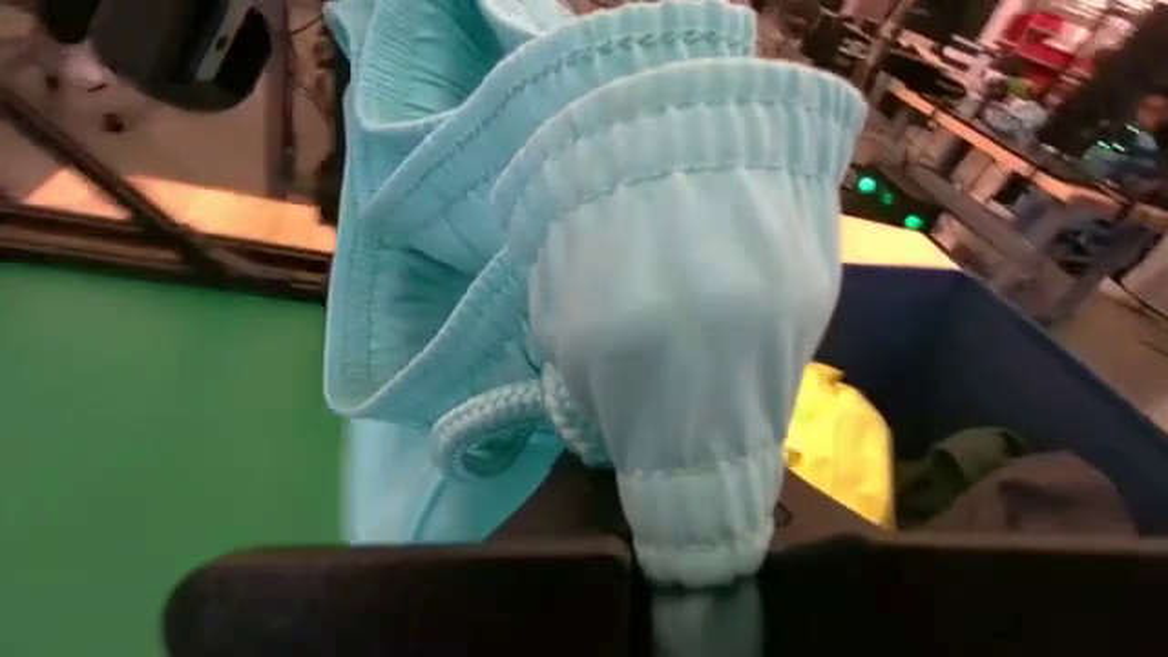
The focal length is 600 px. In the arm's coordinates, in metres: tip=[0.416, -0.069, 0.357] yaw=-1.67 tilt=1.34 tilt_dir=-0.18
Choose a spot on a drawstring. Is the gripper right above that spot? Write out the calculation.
Drawstring: at (486, 433)
Going straight down, the gripper lands: below the picture
Error right in the picture ≈ -0.027 m
Error up in the picture ≈ -0.005 m (measured in the arm's xy plane; from this camera angle, the point appears above the landing spot)
Picture right, in the arm's axes = (cos(yaw), sin(yaw)) = (cos(-1.67), sin(-1.67)) = (-0.099, -0.995)
Picture up, in the arm's axes = (-sin(yaw), cos(yaw)) = (0.995, -0.099)
Move = error right · picture right + error up · picture up = -0.027 · (-0.099, -0.995) + (-0.005) · (0.995, -0.099) = (-0.002, 0.027) m
Target = tip + move = (0.416, -0.069) + (-0.002, 0.027) = (0.414, -0.042) m
Distance to move = √((-0.002)² + 0.027²) = 0.027 m
Lined up (within 0.02 m)? 0.027 ≥ 0.02, so no
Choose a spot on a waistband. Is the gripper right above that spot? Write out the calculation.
Waistband: at (703, 502)
Going straight down, the gripper lands: below the picture
Error right in the picture ≈ -0.006 m
Error up in the picture ≈ -0.039 m (measured in the arm's xy plane; from this camera angle, the point appears above the landing spot)
Picture right, in the arm's axes = (cos(yaw), sin(yaw)) = (cos(-1.67), sin(-1.67)) = (-0.099, -0.995)
Picture up, in the arm's axes = (-sin(yaw), cos(yaw)) = (0.995, -0.099)
Move = error right · picture right + error up · picture up = -0.006 · (-0.099, -0.995) + (-0.039) · (0.995, -0.099) = (-0.038, 0.010) m
Target = tip + move = (0.416, -0.069) + (-0.038, 0.010) = (0.378, -0.059) m
Distance to move = √((-0.038)² + 0.010²) = 0.039 m
Lined up (within 0.02 m)? 0.039 ≥ 0.02, so no
